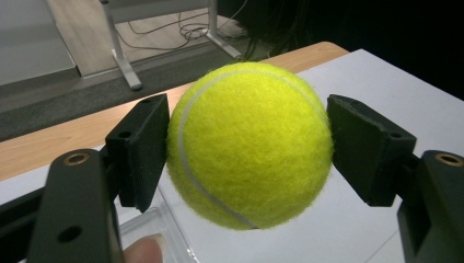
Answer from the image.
1. Give me the width of the tennis ball, please.
about 6.8 cm
2. I want to know how far the tennis ball is from the camera.
about 8.4 cm
